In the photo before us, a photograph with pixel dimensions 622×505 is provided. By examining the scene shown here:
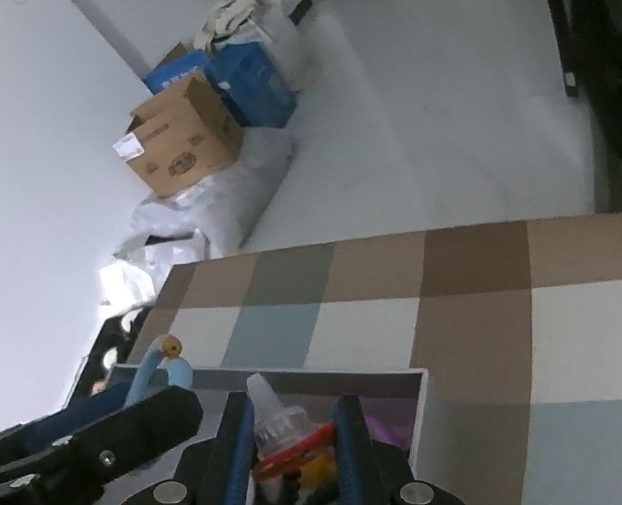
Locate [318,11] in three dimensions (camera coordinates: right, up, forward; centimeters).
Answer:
(5.0, 131.2, 214.3)

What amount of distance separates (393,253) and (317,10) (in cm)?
228.8

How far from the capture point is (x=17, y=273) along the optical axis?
0.881 metres

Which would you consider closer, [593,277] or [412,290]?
[593,277]

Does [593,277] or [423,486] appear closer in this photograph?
[423,486]

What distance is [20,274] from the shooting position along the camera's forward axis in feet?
2.916

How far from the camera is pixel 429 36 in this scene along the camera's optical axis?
138.4cm

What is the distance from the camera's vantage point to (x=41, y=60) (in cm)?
93.2

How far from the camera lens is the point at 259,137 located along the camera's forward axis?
1203 millimetres

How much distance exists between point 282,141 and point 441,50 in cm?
61.4

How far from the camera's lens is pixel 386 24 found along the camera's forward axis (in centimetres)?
160.5

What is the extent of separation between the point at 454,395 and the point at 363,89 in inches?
50.53

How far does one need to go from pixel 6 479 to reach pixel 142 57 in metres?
1.442

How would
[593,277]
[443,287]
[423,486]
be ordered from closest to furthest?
[423,486]
[593,277]
[443,287]

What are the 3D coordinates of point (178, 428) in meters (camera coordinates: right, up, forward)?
(-0.043, -0.057, 0.131)

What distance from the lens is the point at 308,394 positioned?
7.44 inches

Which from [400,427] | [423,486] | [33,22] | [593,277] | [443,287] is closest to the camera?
[423,486]

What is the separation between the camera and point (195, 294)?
34.2cm

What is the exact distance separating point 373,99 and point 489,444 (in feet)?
4.023

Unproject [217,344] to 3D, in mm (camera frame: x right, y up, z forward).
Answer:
(-64, -63, 295)

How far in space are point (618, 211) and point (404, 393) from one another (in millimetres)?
700

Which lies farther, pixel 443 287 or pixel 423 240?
pixel 423 240

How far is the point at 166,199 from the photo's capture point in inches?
45.69
